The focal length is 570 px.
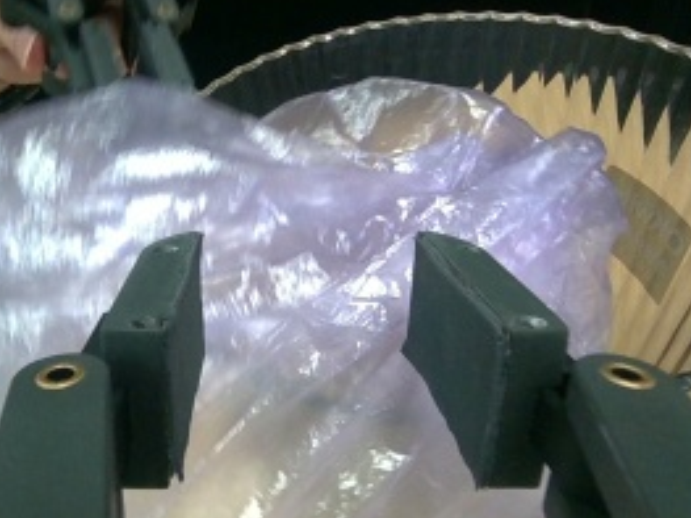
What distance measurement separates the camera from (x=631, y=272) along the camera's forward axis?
0.825 ft

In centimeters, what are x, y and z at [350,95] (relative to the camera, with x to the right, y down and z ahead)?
(0.2, -7.5, 26.4)

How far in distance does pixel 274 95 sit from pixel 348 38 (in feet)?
0.140

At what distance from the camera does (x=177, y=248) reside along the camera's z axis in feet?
0.308

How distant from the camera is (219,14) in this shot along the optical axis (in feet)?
3.740

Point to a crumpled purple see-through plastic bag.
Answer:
(32, 193)

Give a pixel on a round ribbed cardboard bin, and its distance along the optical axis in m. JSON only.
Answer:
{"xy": [681, 101], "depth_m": 0.218}

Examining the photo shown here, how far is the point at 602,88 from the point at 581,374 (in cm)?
19.9

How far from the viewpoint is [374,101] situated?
25.9 cm

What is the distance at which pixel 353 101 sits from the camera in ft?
0.857

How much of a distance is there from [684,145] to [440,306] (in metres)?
0.170

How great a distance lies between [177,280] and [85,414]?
0.093 feet

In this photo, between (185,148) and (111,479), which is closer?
(111,479)

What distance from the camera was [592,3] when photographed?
1462 millimetres

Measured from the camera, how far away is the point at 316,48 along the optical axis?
259mm

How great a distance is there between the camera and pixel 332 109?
0.261 metres

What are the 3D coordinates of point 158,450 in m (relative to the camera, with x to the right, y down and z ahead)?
(-0.025, 0.026, 0.075)

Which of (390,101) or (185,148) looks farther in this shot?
(390,101)

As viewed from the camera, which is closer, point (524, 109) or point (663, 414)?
point (663, 414)
